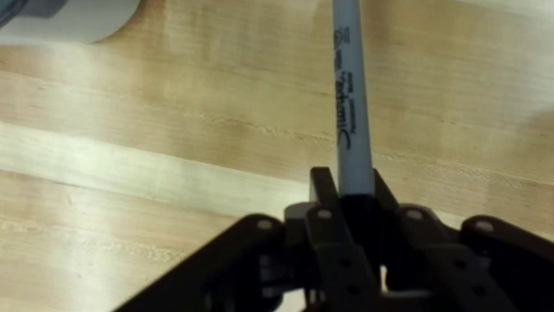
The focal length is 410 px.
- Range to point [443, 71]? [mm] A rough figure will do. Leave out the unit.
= 211
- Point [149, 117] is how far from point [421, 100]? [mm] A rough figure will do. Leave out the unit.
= 143
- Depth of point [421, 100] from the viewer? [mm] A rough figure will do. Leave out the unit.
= 214
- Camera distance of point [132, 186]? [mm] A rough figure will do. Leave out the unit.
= 226
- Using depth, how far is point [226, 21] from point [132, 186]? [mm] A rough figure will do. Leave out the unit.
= 103
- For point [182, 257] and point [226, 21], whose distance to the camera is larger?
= point [182, 257]
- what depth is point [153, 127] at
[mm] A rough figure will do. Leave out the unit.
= 218
